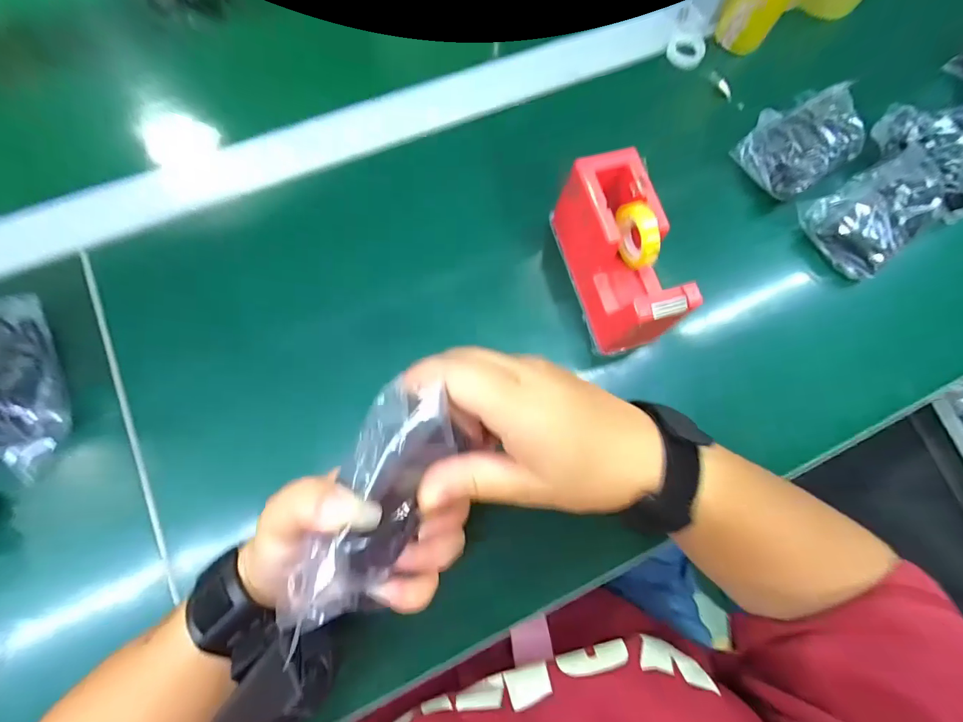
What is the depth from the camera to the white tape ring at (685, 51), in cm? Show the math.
Edge pixels: (665, 51), (705, 51)
Real size across the view ≈ 4.1 cm
Size in the image = 705 - 665 = 40 px
Focal length ≈ 420 px
Distance from the camera = focal length · real size / size in the image = 420 · 4.1 / 40 = 43.0 cm
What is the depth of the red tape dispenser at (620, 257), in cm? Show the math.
Edge pixels: (585, 156), (651, 342)
Real size across the view ≈ 15.1 cm
Size in the image = √((651 - 585)² + (342 - 156)²) = 197 px
Distance from the camera = focal length · real size / size in the image = 420 · 15.1 / 197 = 32.2 cm
